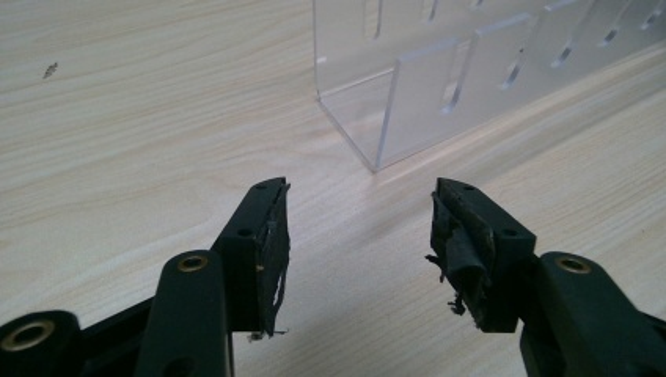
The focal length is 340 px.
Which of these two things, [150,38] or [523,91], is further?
[150,38]

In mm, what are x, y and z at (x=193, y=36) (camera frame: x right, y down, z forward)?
(-102, -111, 247)

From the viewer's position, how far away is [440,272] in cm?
15.3

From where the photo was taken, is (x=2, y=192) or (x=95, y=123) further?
(x=95, y=123)

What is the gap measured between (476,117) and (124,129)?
0.202m

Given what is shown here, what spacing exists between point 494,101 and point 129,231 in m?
0.200

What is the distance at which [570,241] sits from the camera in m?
0.163

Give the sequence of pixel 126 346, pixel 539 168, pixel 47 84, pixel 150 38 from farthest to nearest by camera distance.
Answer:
pixel 150 38 > pixel 47 84 > pixel 539 168 > pixel 126 346

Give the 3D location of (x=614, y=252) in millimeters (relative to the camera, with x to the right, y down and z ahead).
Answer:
(134, 30, 160)

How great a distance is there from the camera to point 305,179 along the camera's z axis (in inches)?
7.08

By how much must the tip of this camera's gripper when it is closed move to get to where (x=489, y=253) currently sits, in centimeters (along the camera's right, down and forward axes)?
(2.4, 0.7, -4.1)

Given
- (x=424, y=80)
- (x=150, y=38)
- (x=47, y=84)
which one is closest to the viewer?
(x=424, y=80)

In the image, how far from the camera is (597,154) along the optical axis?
19.3cm

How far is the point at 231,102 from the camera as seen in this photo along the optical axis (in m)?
0.211

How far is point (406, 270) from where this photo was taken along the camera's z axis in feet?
0.504

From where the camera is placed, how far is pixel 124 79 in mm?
222

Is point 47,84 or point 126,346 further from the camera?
point 47,84

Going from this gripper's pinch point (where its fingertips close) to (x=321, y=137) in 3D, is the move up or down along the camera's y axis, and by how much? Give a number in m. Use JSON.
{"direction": "up", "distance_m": 0.037}

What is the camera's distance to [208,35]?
24.9cm

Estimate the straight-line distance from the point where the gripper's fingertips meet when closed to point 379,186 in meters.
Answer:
0.067

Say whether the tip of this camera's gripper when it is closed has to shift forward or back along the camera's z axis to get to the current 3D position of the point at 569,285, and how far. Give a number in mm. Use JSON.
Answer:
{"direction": "back", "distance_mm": 53}

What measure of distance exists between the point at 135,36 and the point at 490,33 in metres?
0.240

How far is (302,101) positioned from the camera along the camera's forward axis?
213 mm

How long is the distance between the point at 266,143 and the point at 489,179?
0.405 ft

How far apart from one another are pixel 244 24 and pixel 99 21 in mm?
110

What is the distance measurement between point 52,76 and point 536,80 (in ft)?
0.990

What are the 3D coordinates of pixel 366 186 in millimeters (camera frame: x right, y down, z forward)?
(17, -1, 178)
